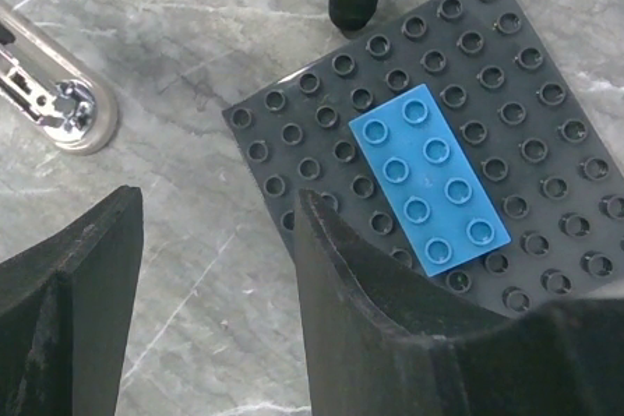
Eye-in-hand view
Would the hand remain short of the grey baseplate located at (462, 46) following a 8 in forward move along its axis? Reply YES or NO.
NO
Left or right: where is the grey baseplate located at (462, 46) relative to the jaws?
Right
